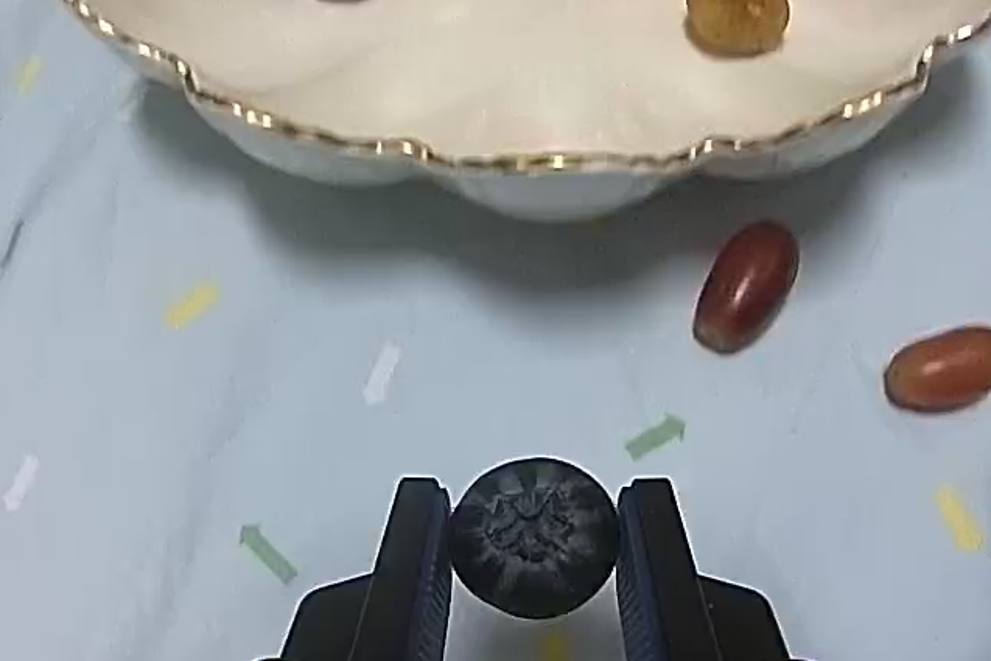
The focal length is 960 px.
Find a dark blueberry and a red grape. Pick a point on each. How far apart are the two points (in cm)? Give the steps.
Dark blueberry: at (537, 540), depth: about 11.6 cm
Red grape: at (747, 283), depth: about 21.7 cm
Gap across the image: about 5.8 cm
Depth gap = 21.7 - 11.6 = 10.1 cm
Distance = sqrt(gap across the image^2 + depth gap^2) = sqrt(5.8^2 + 10.1^2) = 11.6 cm
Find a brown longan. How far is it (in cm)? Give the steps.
Position in the image: (735, 6)
Opposite edges: (686, 8), (789, 8)
Span in pixels = 789 - 686 = 103 px
Real span: about 2.8 cm
Depth = focal length * real span / span in pixels = 960 * 2.8 / 103 = 26.1 cm
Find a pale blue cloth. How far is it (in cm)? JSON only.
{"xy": [0, 392], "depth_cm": 22.1}
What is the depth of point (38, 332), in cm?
22.9
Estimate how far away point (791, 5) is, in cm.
26.5
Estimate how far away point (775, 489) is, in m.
0.20
